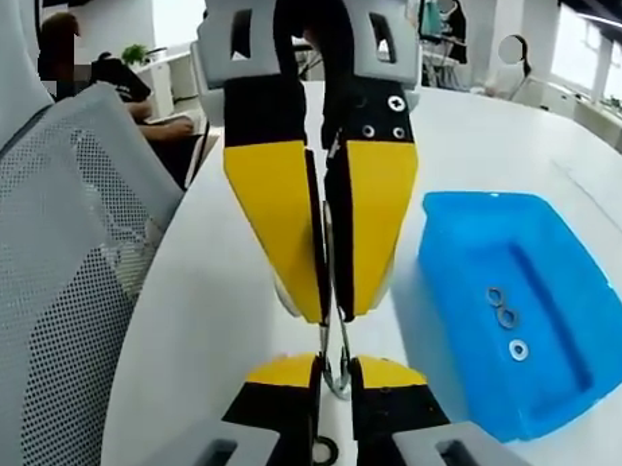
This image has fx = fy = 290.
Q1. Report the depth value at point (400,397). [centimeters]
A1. Looks like 7.4 cm.

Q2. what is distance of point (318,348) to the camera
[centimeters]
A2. It's 16.2 cm away.

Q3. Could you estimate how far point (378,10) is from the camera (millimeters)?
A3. Roughly 79 mm from the viewpoint.

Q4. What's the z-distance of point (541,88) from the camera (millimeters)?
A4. The camera is 2406 mm from point (541,88).

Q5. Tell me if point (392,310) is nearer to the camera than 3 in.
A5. No.

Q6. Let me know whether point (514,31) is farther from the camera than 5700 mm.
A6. No.

